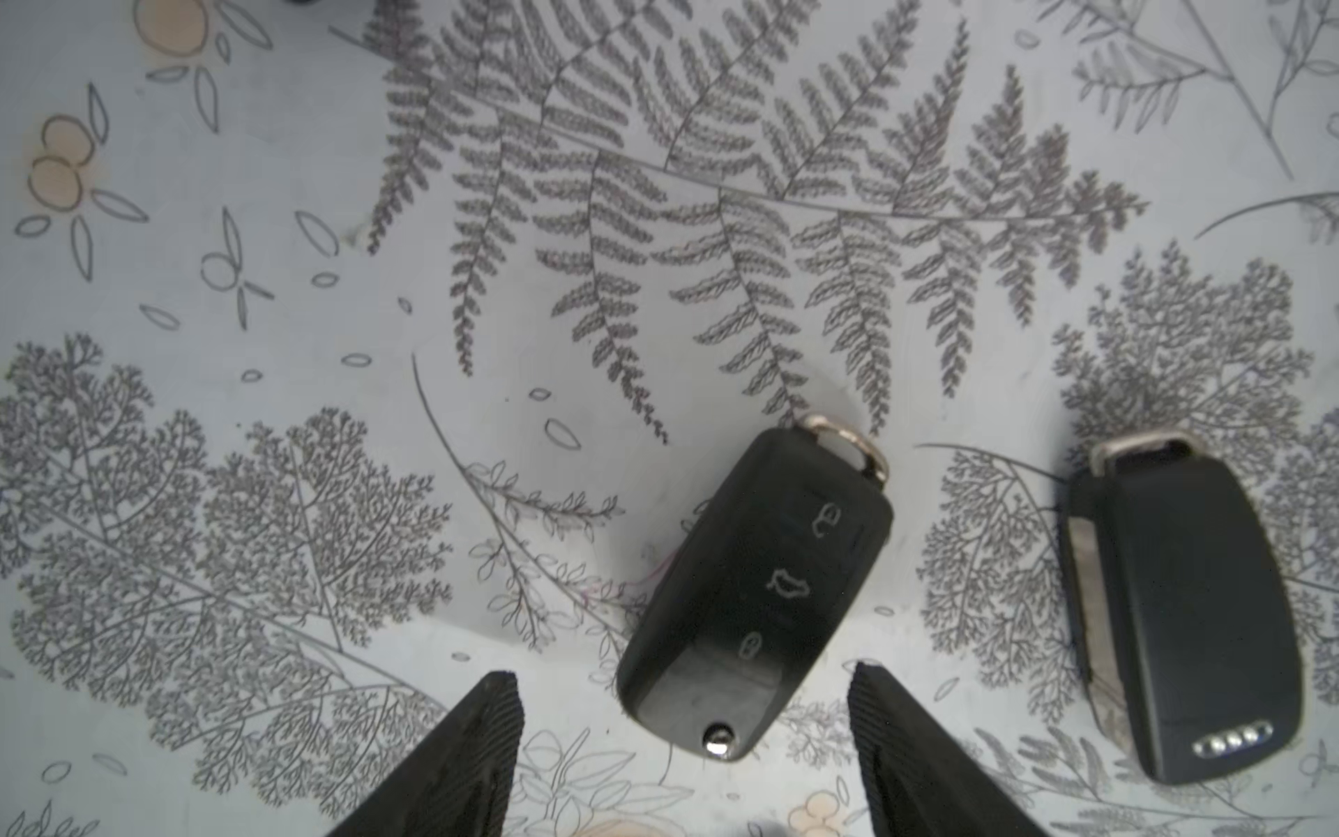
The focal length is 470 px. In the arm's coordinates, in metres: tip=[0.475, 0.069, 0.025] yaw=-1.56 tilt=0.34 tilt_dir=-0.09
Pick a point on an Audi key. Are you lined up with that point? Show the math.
Audi key: at (1187, 608)
Spot straight below the gripper: (677, 687)
Error right in the picture ≈ 0.097 m
Error up in the picture ≈ 0.017 m
Picture right, in the arm's axes = (cos(yaw), sin(yaw)) = (cos(-1.56), sin(-1.56)) = (0.011, -1.000)
Picture up, in the arm's axes = (-sin(yaw), cos(yaw)) = (1.000, 0.011)
Move = error right * picture right + error up * picture up = 0.097 * (0.011, -1.000) + 0.017 * (1.000, 0.011) = (0.018, -0.097) m
Target = tip + move = (0.475, 0.069) + (0.018, -0.097) = (0.493, -0.028) m
Length of the move = sqrt(0.018^2 + (-0.097)^2) = 0.099 m
Lined up (within 0.02 m)? 0.099 >= 0.02, so no
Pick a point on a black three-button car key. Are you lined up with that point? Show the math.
Black three-button car key: at (754, 587)
Spot straight below the gripper: (677, 687)
Error right in the picture ≈ 0.013 m
Error up in the picture ≈ 0.022 m
Picture right, in the arm's axes = (cos(yaw), sin(yaw)) = (cos(-1.56), sin(-1.56)) = (0.011, -1.000)
Picture up, in the arm's axes = (-sin(yaw), cos(yaw)) = (1.000, 0.011)
Move = error right * picture right + error up * picture up = 0.013 * (0.011, -1.000) + 0.022 * (1.000, 0.011) = (0.022, -0.013) m
Target = tip + move = (0.475, 0.069) + (0.022, -0.013) = (0.497, 0.056) m
Length of the move = sqrt(0.022^2 + (-0.013)^2) = 0.026 m
Lined up (within 0.02 m)? 0.026 >= 0.02, so no
